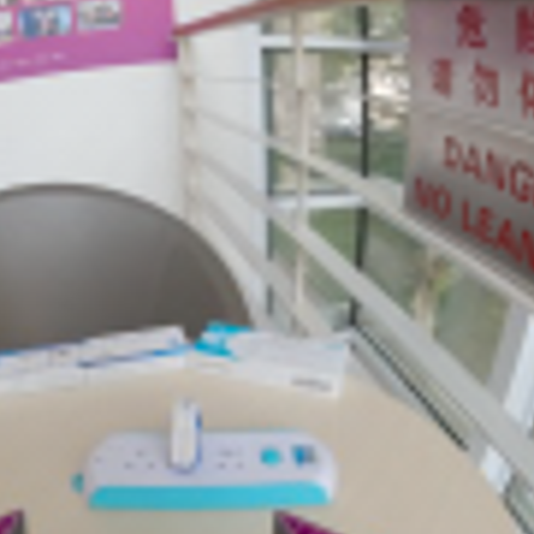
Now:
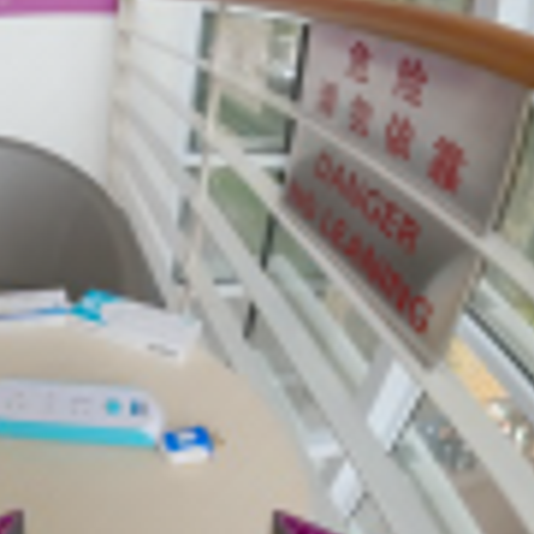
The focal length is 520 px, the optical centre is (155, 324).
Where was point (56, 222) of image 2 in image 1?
[146, 270]
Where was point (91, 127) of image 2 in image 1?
[167, 179]
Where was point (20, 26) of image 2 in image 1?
[79, 82]
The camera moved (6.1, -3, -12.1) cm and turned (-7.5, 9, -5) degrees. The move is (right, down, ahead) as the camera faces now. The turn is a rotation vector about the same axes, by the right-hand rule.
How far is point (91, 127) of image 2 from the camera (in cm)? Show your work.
Match in image 1: (167, 179)
Lens distortion: too large to triangulate
Depth by eye ≈ 227.8 cm
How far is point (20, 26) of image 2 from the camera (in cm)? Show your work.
Match in image 1: (79, 82)
Lens distortion: too large to triangulate
Depth by eye ≈ 192.6 cm
